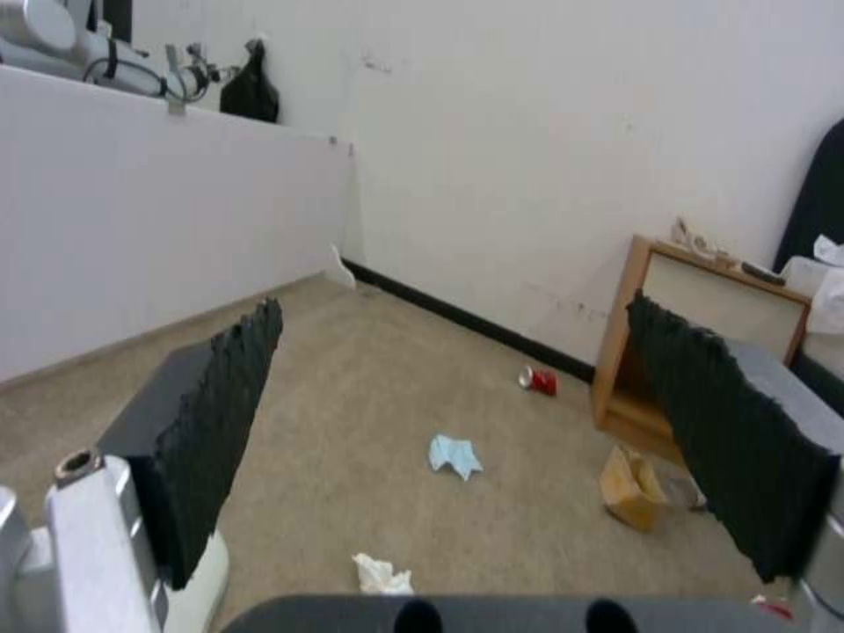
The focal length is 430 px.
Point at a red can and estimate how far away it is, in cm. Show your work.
Pixel: (532, 379)
Edges: (520, 375), (556, 385)
Size in the image = √((556 − 520)² + (385 − 375)²) = 37 px
Physical size ≈ 11.9 cm
Distance from the camera = focal length × physical size ÷ size in the image = 430 × 11.9 ÷ 37 = 138.3 cm
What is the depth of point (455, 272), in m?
1.653
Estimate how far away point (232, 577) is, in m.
0.589
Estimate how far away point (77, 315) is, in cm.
82.2
